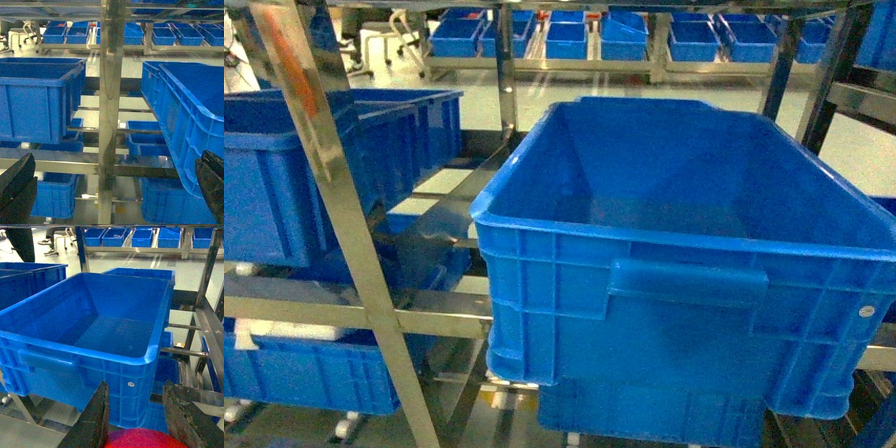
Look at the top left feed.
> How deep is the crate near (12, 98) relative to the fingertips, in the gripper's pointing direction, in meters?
0.352 meters from the fingertips.
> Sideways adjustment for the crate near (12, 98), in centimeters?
Something like 21.7 centimeters to the left.
